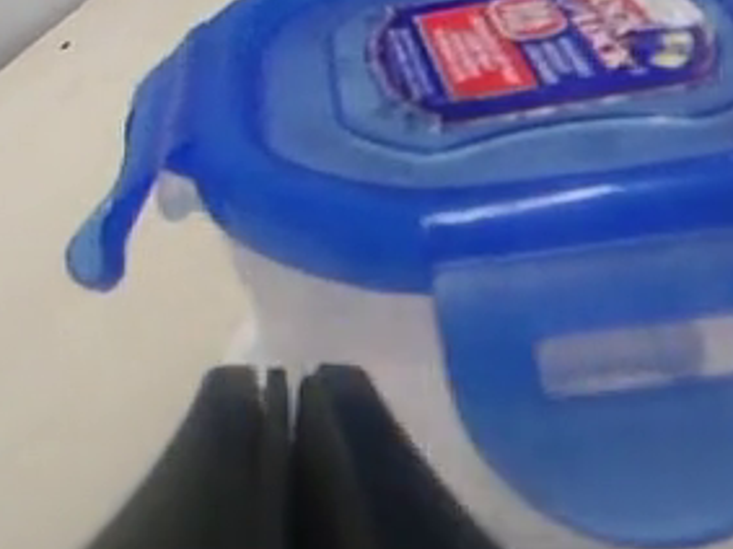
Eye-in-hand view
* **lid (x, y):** (594, 94)
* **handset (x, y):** not visible
